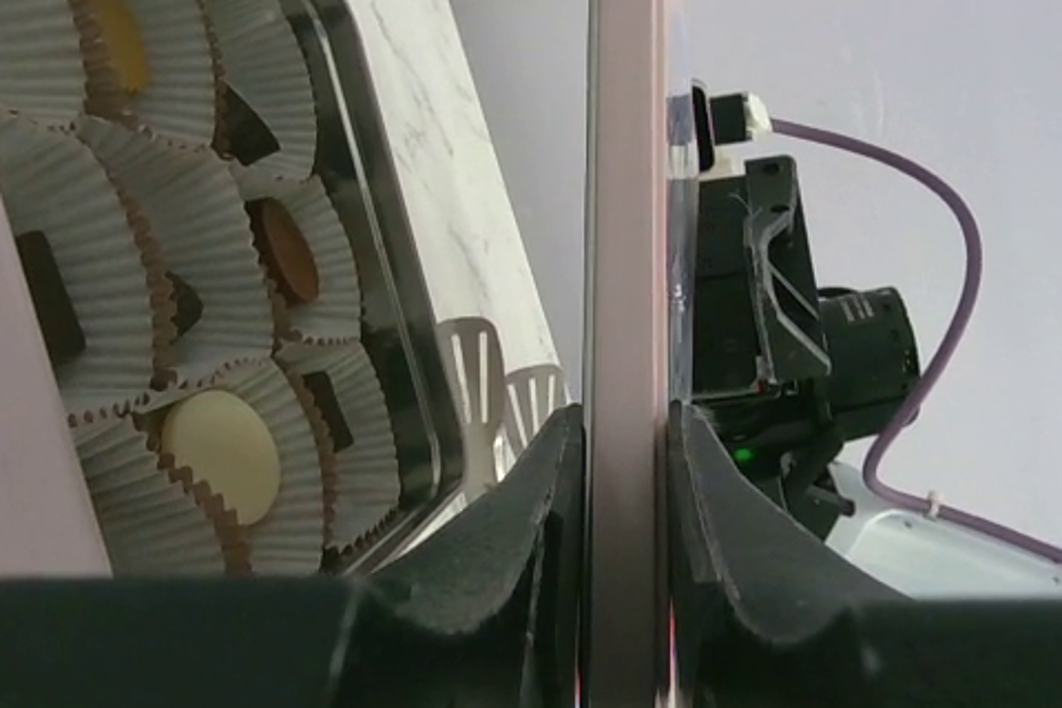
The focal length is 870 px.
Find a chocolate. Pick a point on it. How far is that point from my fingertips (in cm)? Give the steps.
Where the fingertips would meet: pixel (624, 428), depth ≈ 14.9 cm
Chocolate: pixel (63, 337), depth ≈ 18.3 cm
Ahead = object depth − fingertip depth = 18.3 − 14.9 = 3.4 cm
Right of the fingertips ≈ -12.0 cm
Down from the fingertips ≈ -1.5 cm
Distance = √(ahead² + right² + down²) = √(3.4² + (-12.0)² + (-1.5)²) = 12.6 cm
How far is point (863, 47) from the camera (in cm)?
72.1
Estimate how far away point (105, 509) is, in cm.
18.2
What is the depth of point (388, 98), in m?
0.493
